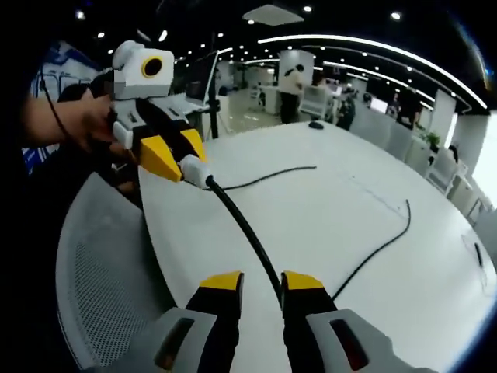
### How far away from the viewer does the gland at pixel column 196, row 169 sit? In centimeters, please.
12.2

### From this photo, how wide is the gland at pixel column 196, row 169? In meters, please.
0.019

